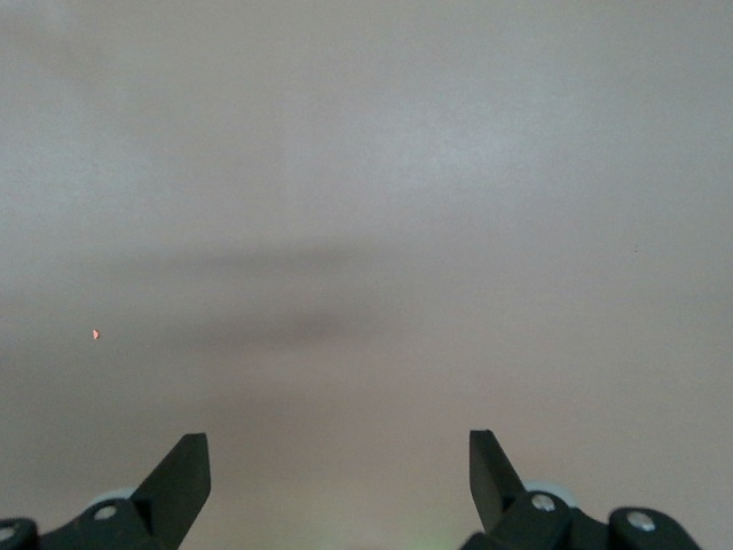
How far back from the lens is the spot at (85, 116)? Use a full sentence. The distance from the camera to the spot at (85, 116) is 23.4 inches.
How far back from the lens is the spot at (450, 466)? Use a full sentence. The distance from the camera to the spot at (450, 466) is 26.3 inches.
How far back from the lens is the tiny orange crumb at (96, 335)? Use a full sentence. The distance from the camera to the tiny orange crumb at (96, 335) is 25.7 inches.
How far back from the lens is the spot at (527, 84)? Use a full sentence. The distance from the camera to the spot at (527, 84) is 22.1 inches.
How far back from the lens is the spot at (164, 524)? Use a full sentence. The distance from the camera to the spot at (164, 524) is 4.7 inches.
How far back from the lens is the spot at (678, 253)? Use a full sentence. The distance from the camera to the spot at (678, 253) is 23.4 inches.
